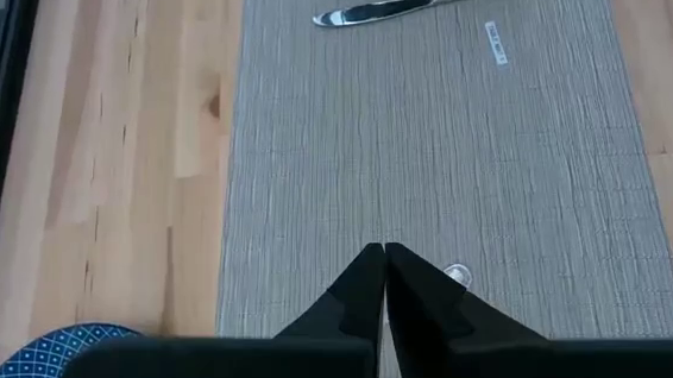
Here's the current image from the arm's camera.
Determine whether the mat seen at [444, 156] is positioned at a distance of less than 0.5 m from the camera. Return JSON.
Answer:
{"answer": true}
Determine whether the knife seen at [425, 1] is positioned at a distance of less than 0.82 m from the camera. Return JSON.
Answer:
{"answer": true}
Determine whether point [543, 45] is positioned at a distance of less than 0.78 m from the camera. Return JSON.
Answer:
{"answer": true}
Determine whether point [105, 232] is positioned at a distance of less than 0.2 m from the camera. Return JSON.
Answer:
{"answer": false}
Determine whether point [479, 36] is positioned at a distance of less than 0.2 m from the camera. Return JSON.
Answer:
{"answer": false}
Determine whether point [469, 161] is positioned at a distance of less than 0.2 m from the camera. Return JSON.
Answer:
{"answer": false}
